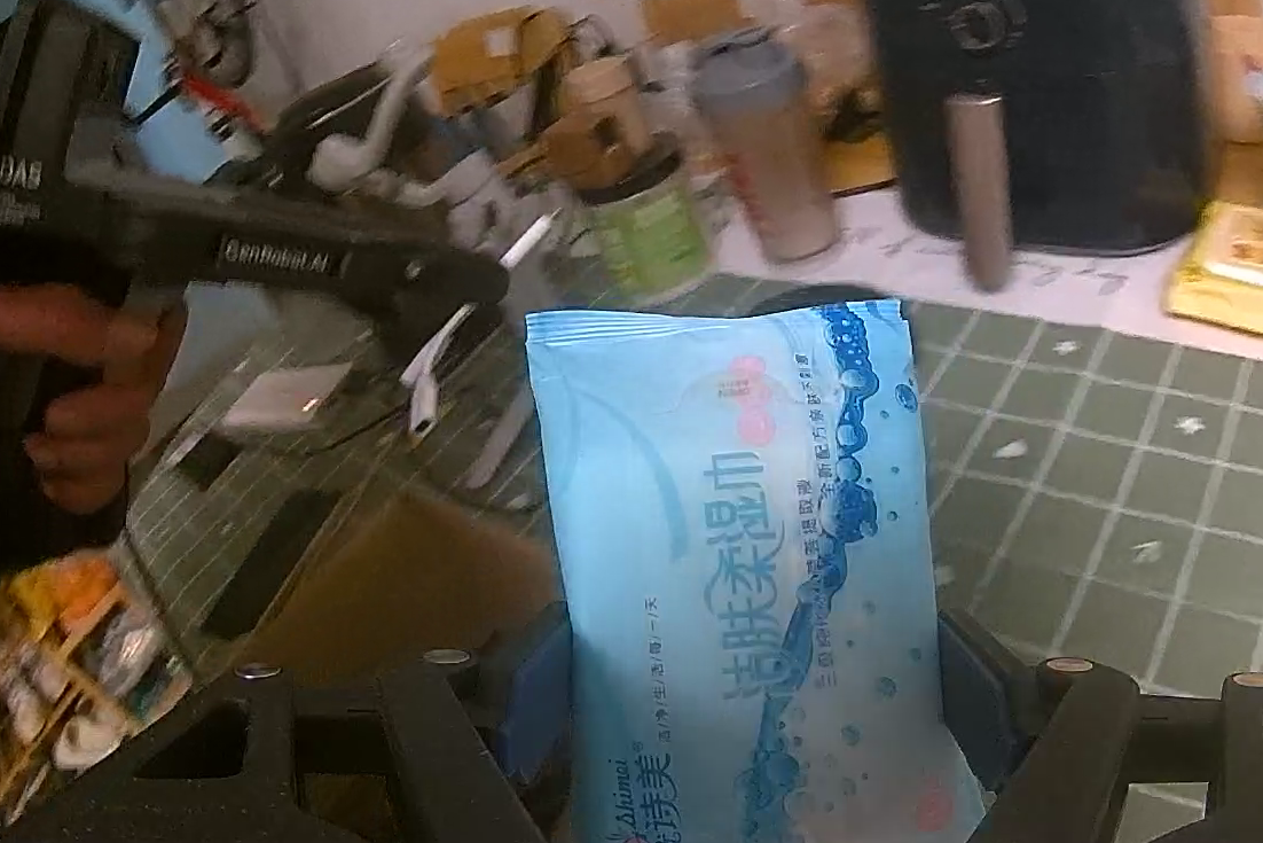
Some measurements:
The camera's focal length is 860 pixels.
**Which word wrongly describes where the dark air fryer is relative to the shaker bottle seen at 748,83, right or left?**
left

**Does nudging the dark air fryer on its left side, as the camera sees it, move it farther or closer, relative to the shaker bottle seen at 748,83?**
farther

